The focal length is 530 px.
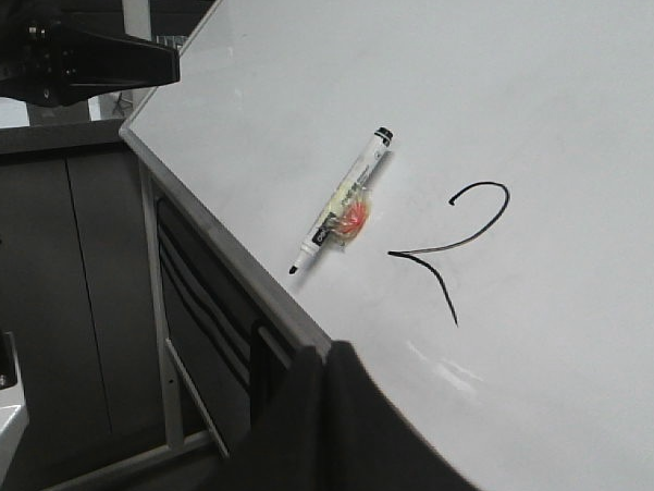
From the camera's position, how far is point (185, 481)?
131.6 cm

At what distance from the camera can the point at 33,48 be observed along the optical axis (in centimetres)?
30.8

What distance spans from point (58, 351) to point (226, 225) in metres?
0.721

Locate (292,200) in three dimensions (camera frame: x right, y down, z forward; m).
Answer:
(-0.032, -0.042, 0.494)

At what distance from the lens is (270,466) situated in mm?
70

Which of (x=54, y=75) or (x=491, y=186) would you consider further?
(x=491, y=186)

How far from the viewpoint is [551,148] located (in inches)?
13.51

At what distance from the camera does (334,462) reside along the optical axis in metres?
0.082

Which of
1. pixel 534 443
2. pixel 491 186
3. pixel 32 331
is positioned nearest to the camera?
pixel 534 443

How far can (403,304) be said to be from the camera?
36.2cm

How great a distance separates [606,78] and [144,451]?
4.227 feet

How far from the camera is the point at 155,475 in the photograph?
132.6 cm

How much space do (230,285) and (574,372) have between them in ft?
1.257

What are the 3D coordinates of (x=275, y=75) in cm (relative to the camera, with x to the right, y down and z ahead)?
(-5.9, -19.7, 61.9)

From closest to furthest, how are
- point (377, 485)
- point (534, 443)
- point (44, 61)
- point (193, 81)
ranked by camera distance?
point (377, 485) < point (534, 443) < point (44, 61) < point (193, 81)

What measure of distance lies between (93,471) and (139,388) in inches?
9.24

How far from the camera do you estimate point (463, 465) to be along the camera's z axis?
0.292 meters

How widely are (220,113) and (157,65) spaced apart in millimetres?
338

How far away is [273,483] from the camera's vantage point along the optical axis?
0.066m

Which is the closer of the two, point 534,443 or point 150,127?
point 534,443

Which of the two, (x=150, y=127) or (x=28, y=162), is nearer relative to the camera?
(x=150, y=127)

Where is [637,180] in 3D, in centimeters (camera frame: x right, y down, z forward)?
(17.3, -3.6, 29.9)

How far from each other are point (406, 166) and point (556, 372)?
0.648 feet
